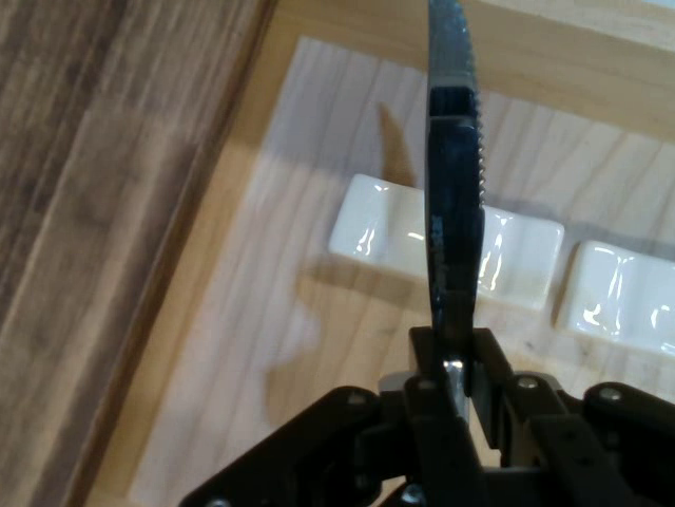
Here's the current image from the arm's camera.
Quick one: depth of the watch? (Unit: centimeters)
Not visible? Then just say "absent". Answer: absent
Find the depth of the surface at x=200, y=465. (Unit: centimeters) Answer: 33.5
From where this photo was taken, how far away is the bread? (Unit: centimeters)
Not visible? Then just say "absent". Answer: absent
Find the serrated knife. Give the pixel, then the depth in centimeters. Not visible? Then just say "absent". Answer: x=455, y=211, 15.5 cm
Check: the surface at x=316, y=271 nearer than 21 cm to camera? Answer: no
